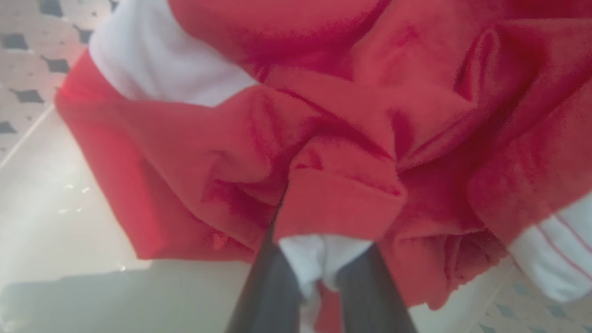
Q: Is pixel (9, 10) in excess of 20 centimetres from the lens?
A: no
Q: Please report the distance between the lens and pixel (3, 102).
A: around 12.1 centimetres
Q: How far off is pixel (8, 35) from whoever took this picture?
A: around 10.7 centimetres
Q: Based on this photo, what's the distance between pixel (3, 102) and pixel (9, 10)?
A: around 3.7 centimetres
